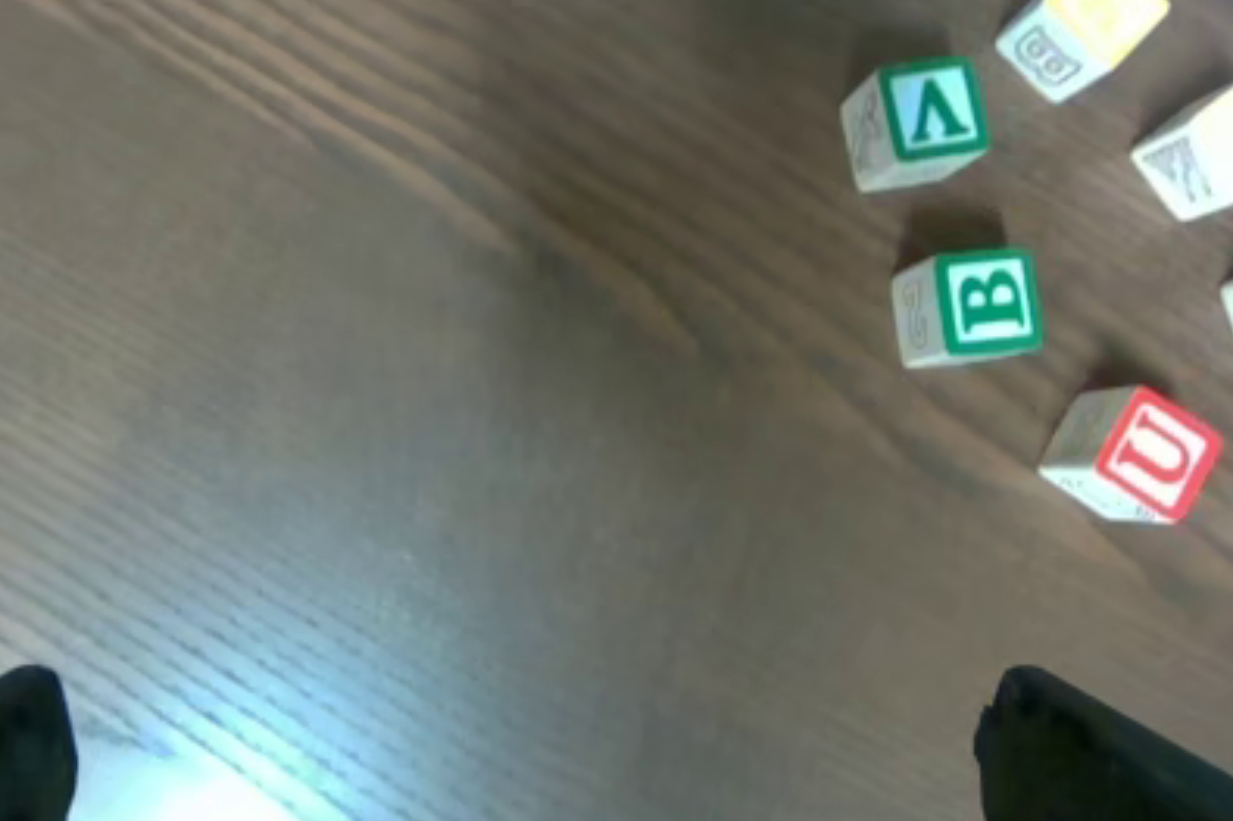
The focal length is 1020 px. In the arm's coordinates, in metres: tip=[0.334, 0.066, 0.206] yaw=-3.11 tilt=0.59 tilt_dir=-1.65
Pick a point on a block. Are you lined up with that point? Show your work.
Block: at (1097, 10)
Going straight down, the gripper lands at: (462, 574)
Error right in the picture ≈ 0.189 m
Error up in the picture ≈ 0.170 m
Picture right, in the arm's axes = (cos(yaw), sin(yaw)) = (cos(-3.11), sin(-3.11)) = (-1.000, -0.032)
Picture up, in the arm's axes = (-sin(yaw), cos(yaw)) = (0.032, -1.000)
Move = error right × picture right + error up × picture up = 0.189 × (-1.000, -0.032) + 0.170 × (0.032, -1.000) = (-0.184, -0.176) m
Goal = tip + move = (0.334, 0.066) + (-0.184, -0.176) = (0.150, -0.110) m
Length of the move = √((-0.184)² + (-0.176)²) = 0.255 m
Lined up (within 0.02 m)? 0.255 ≥ 0.02, so no
